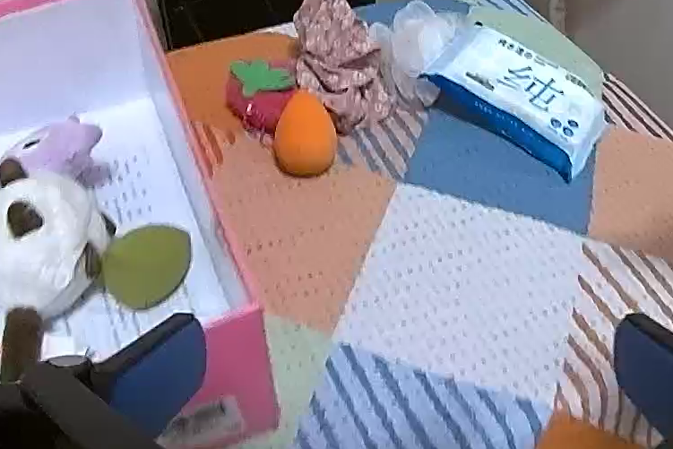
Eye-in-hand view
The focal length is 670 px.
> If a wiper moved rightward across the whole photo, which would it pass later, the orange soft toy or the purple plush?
the orange soft toy
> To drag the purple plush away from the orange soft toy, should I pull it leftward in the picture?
yes
